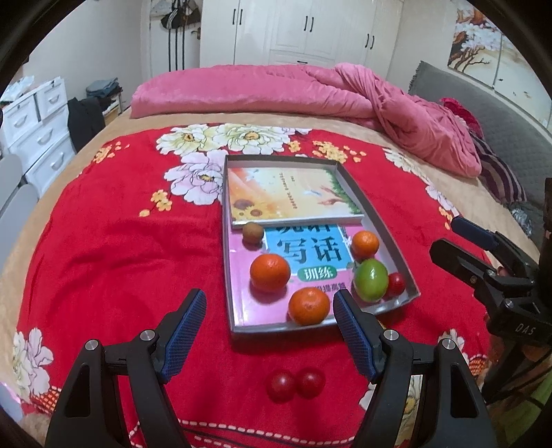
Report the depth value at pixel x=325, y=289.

236 mm

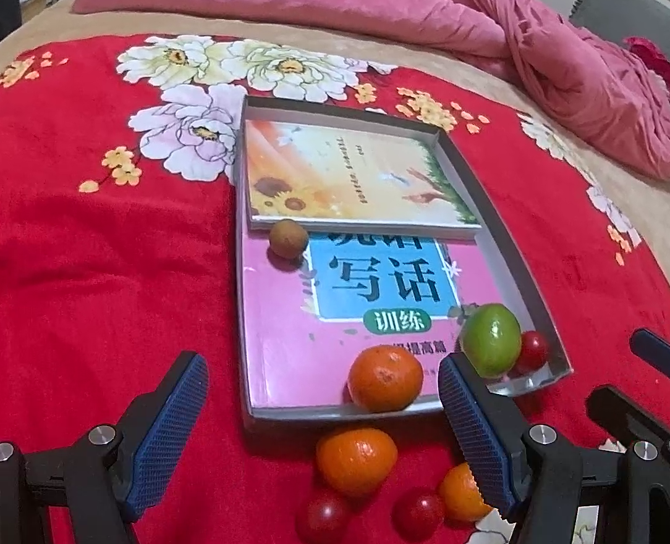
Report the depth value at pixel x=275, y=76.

418 mm

